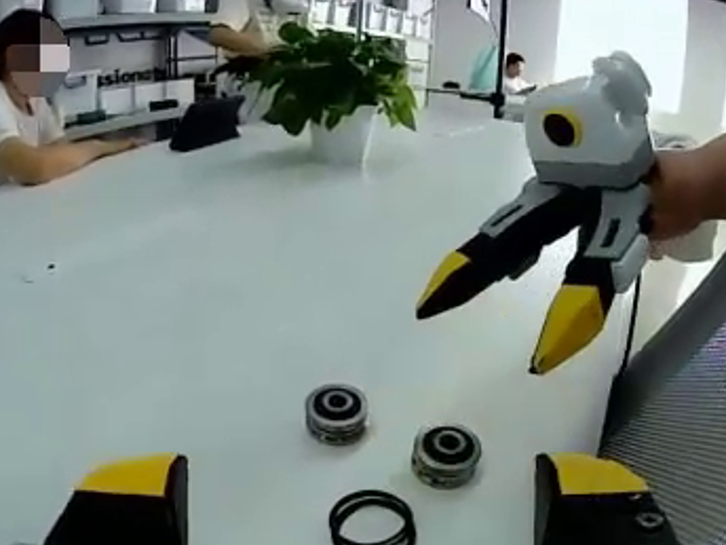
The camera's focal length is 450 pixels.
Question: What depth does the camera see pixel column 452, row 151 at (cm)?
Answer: 113.0 cm

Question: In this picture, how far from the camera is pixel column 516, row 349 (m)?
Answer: 0.374 m

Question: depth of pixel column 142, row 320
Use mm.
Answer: 388 mm

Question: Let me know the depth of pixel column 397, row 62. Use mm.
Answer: 859 mm

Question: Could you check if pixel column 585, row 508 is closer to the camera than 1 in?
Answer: no

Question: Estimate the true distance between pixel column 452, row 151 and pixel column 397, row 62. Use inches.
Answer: 13.3 in

